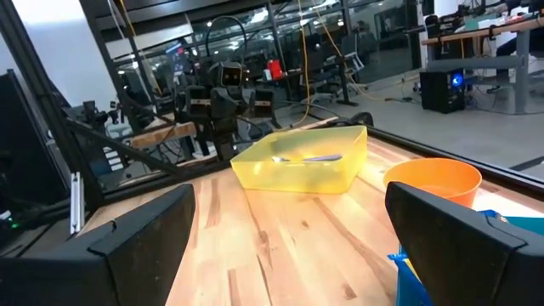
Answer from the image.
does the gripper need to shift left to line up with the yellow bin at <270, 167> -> Yes.
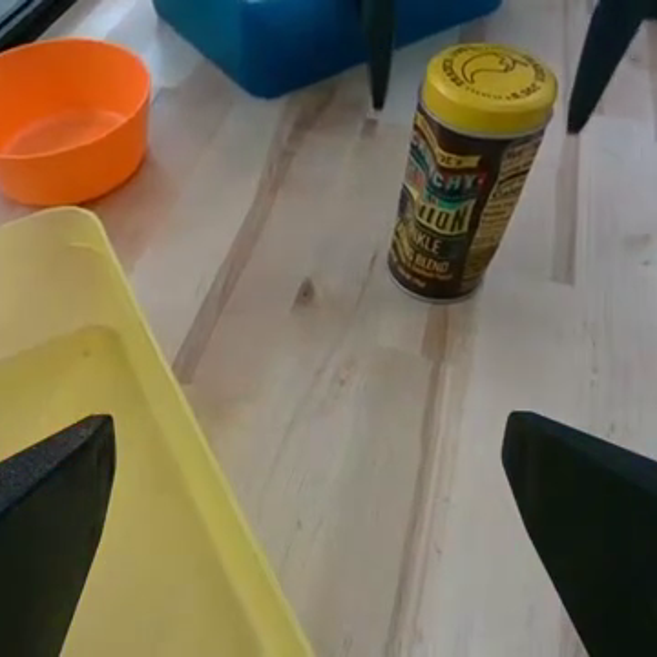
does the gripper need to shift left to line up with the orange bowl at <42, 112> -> Yes.
